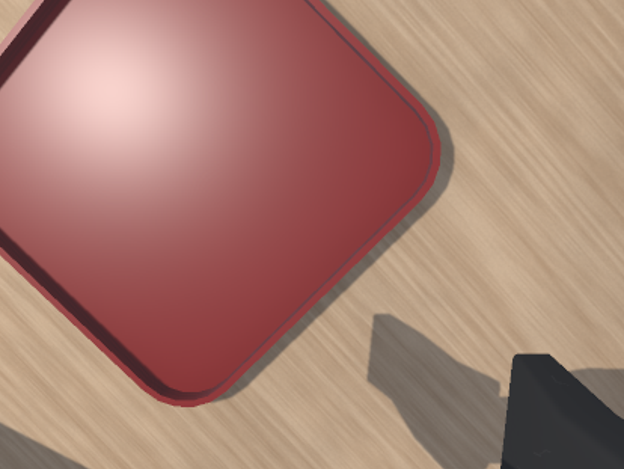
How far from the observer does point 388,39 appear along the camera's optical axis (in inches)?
8.10

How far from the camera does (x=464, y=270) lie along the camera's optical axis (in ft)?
0.698

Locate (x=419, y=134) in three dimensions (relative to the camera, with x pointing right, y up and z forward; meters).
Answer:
(0.035, 0.032, 0.206)

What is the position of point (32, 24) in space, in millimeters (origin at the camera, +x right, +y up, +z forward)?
(-91, 68, 206)

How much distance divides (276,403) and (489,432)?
76mm

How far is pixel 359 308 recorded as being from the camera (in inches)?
8.55

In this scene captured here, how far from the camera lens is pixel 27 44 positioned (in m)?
0.211

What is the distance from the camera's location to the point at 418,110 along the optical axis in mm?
197

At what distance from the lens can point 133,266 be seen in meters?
0.218

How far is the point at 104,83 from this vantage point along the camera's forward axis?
0.693 ft

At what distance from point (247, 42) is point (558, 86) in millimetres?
100

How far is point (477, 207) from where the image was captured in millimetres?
210
